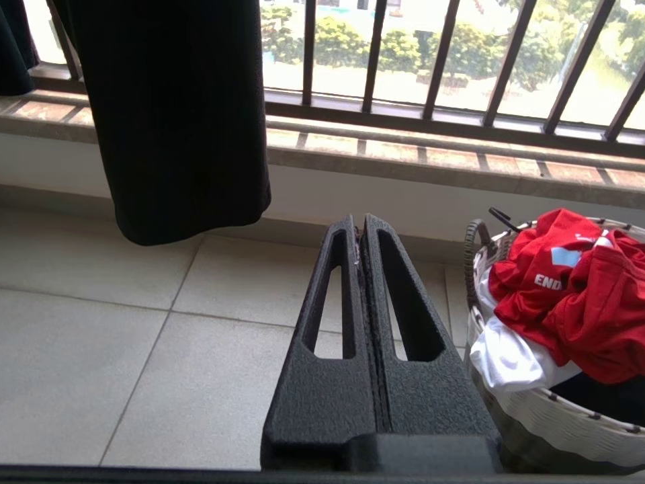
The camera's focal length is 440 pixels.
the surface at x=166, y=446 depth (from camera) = 71.4 cm
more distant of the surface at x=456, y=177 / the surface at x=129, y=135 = the surface at x=456, y=177
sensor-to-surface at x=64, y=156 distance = 96.3 cm
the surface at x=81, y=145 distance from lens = 93.5 cm
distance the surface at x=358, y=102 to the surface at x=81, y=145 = 60.3 cm
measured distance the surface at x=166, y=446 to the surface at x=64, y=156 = 66.7 cm
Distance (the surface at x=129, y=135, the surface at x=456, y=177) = 71.4 cm
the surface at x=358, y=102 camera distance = 92.4 cm
